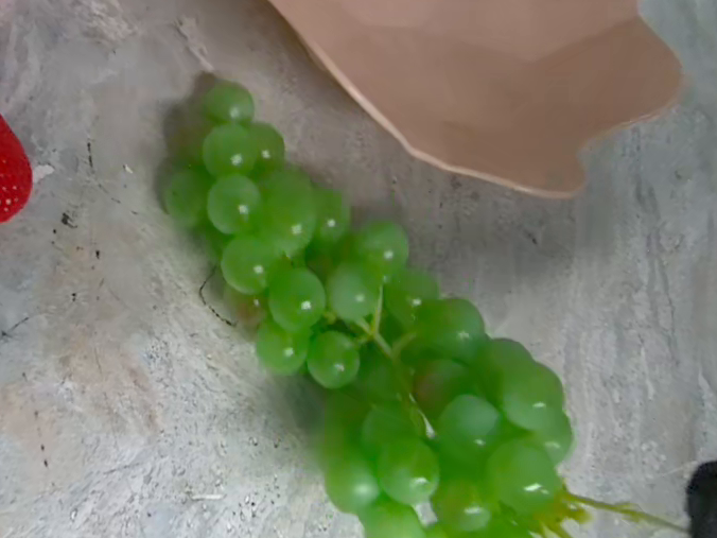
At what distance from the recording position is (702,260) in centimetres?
45.9

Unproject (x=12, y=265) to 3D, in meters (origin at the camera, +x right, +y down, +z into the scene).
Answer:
(-0.109, -0.001, 0.207)

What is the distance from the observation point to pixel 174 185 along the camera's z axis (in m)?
0.245

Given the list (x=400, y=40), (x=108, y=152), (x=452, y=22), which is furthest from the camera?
(x=452, y=22)

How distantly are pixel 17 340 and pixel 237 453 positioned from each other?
0.280ft

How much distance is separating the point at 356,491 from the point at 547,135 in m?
0.158

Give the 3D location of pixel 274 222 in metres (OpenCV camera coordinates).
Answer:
(-0.029, -0.014, 0.228)

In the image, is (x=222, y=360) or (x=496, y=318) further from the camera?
(x=496, y=318)

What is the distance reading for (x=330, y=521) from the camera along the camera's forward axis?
27.0cm

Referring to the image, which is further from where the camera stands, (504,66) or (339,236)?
(504,66)

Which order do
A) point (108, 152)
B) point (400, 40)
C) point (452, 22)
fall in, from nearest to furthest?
point (108, 152) < point (400, 40) < point (452, 22)

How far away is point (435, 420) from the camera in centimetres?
22.6

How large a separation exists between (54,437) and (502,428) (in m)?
0.134

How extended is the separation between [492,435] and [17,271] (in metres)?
0.150

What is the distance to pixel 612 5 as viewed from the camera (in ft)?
1.133

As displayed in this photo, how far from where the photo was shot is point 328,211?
0.788ft

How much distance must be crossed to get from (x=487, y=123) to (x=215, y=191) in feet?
0.415

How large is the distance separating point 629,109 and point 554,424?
148 mm

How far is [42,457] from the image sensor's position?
8.12 inches

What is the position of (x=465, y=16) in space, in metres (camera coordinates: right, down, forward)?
(0.047, -0.113, 0.351)

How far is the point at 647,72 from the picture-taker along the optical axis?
12.89 inches

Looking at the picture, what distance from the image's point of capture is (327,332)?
0.239 metres

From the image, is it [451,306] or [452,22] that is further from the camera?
[452,22]
